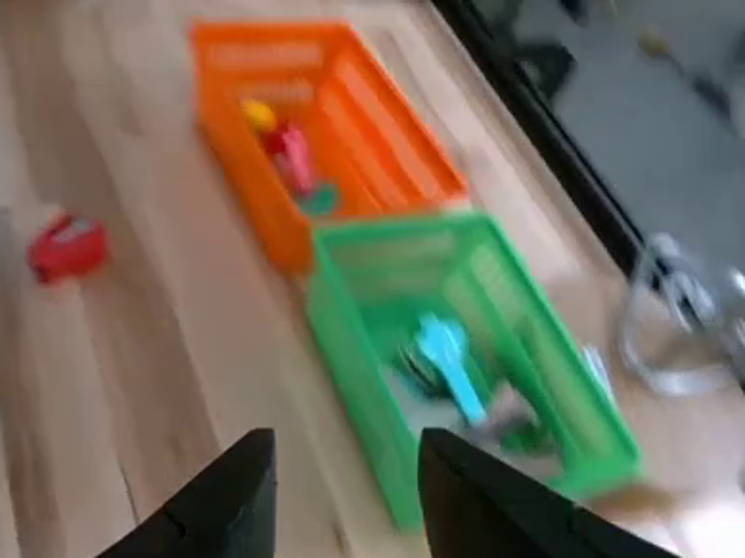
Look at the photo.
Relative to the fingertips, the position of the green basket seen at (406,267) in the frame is higher.
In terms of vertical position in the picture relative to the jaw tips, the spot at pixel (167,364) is further up.
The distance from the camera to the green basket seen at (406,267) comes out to 0.34 metres.
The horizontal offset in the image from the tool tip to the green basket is 0.05 metres to the right.
